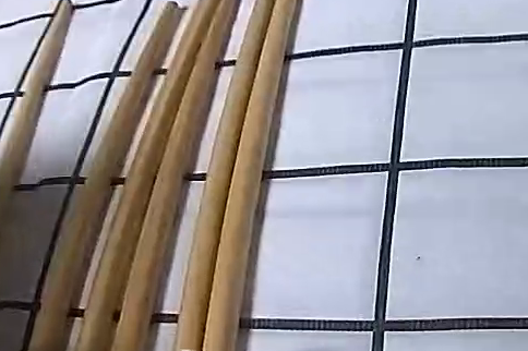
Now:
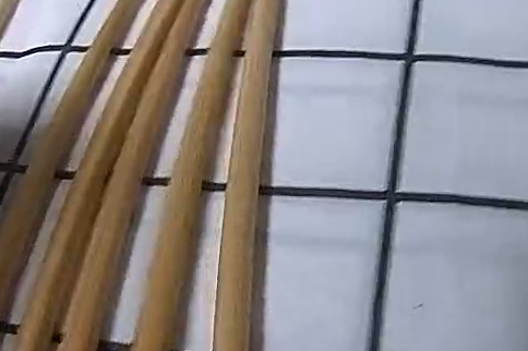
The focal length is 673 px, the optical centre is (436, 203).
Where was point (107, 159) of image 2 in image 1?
[152, 164]
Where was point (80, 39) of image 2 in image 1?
[124, 65]
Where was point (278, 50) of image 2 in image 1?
[291, 53]
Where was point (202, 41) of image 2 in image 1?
[230, 54]
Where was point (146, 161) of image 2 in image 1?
[186, 161]
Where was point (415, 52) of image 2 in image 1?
[412, 40]
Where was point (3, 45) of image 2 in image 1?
[58, 78]
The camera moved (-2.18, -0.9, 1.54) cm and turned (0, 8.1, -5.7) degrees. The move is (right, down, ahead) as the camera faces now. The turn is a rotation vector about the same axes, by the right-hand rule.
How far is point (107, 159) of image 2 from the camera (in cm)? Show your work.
In image 1: (152, 164)
Lens distortion: too large to triangulate
Depth by eye ≈ 14.1 cm
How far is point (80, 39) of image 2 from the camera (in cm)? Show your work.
In image 1: (124, 65)
Lens distortion: too large to triangulate
Depth by eye ≈ 16.3 cm
